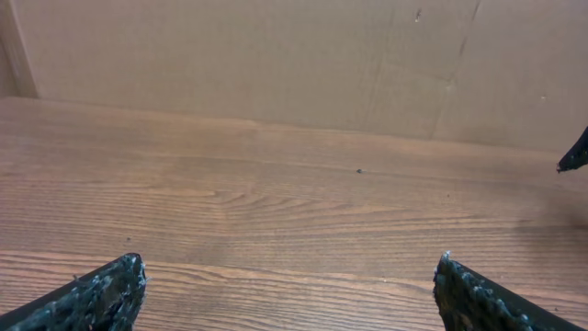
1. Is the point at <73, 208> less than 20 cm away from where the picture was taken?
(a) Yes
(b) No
(b) No
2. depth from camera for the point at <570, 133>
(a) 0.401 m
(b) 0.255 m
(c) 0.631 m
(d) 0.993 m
(c) 0.631 m
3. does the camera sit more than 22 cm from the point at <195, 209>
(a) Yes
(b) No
(a) Yes
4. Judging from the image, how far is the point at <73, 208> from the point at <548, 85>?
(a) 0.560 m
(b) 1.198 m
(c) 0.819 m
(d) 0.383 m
(c) 0.819 m
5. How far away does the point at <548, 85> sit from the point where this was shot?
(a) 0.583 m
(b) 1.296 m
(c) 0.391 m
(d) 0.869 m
(a) 0.583 m
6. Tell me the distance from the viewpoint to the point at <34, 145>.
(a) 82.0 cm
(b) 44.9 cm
(b) 44.9 cm
